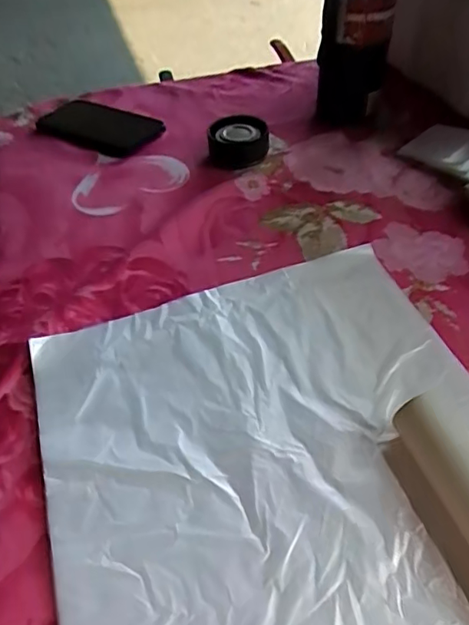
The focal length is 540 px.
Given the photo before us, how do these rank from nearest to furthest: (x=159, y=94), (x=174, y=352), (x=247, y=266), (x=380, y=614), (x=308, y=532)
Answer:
(x=380, y=614)
(x=308, y=532)
(x=174, y=352)
(x=247, y=266)
(x=159, y=94)

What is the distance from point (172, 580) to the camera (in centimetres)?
30.4

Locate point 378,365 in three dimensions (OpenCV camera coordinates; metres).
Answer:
(0.109, 0.040, 0.406)

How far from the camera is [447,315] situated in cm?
43.9

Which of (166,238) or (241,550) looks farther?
(166,238)

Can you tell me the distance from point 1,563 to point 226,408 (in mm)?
169

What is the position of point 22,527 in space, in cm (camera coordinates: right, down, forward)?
(-13.3, 13.5, 33.6)

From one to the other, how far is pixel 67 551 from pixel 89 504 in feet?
0.095

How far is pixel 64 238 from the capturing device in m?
0.520

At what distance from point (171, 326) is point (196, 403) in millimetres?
72

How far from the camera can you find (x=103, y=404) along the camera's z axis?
0.387m

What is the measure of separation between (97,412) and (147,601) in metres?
0.133

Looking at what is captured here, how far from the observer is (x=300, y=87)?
69.9cm

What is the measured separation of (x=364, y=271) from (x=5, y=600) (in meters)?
0.354

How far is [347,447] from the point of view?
0.359m

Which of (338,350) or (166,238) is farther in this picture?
(166,238)

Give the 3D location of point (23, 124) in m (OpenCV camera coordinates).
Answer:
(-0.264, -0.236, 0.674)

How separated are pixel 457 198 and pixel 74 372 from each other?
39.7cm

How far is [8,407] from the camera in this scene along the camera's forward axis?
1.307 feet

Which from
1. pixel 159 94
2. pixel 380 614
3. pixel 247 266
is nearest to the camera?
pixel 380 614

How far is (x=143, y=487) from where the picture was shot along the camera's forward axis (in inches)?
13.51

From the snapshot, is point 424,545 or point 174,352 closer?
point 424,545

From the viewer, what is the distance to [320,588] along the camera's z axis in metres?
0.297
